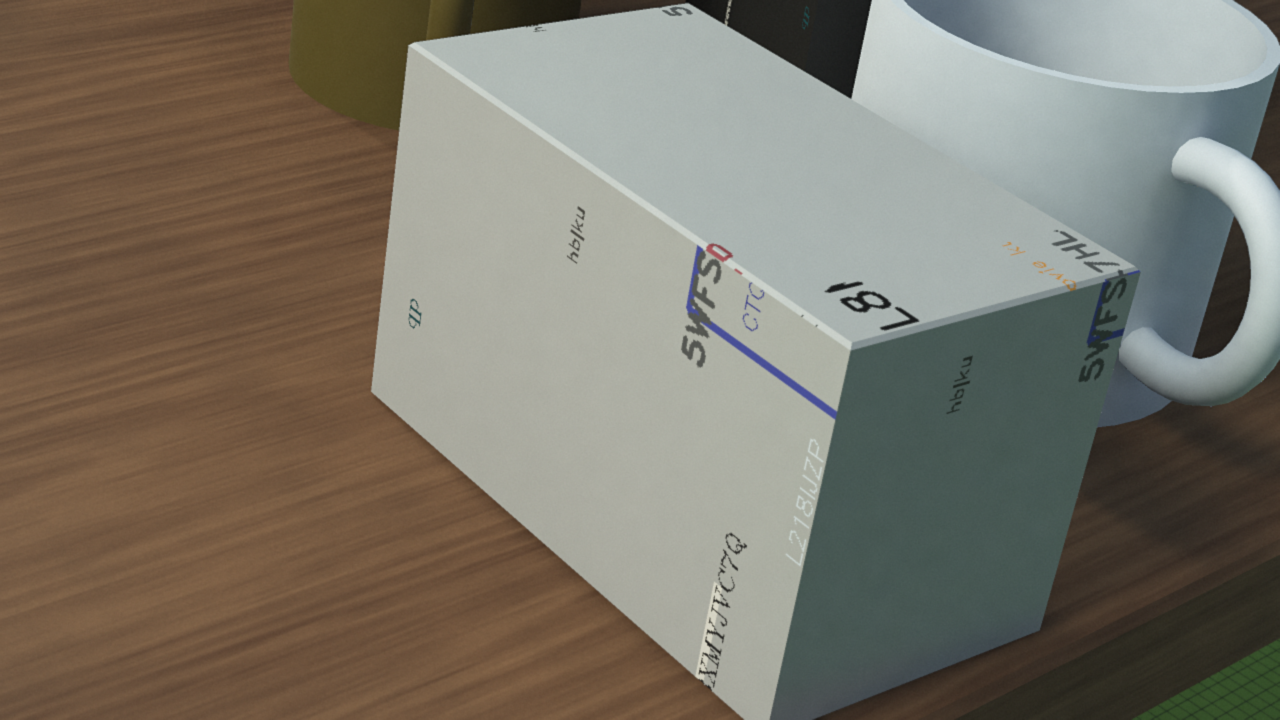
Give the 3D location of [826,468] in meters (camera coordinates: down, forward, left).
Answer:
(0.017, 0.374, -0.029)

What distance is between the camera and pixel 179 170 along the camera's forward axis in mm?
556

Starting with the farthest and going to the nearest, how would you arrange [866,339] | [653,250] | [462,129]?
[462,129]
[653,250]
[866,339]

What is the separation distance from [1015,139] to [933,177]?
0.062 meters

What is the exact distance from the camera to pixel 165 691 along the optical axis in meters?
0.388

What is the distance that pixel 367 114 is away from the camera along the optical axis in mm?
594

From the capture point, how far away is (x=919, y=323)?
0.373 m

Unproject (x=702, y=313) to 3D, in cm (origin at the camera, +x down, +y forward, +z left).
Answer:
(-0.8, 39.0, -1.0)

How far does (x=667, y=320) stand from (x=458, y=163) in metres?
0.063

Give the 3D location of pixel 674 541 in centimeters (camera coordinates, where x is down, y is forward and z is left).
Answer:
(3.1, 40.9, -0.6)

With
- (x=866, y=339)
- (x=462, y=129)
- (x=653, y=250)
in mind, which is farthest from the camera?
(x=462, y=129)

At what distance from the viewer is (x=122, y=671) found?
39.1 cm

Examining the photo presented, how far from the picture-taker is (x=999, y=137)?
481mm

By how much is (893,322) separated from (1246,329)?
0.127m

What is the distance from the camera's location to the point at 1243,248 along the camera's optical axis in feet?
1.993

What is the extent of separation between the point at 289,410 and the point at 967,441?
145mm

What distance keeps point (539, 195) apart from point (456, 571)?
7.0cm

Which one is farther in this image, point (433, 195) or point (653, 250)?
point (433, 195)

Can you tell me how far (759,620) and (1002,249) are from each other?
7.5cm

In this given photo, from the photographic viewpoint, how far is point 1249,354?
471mm

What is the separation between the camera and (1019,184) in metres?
0.484

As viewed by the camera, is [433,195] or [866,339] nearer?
[866,339]
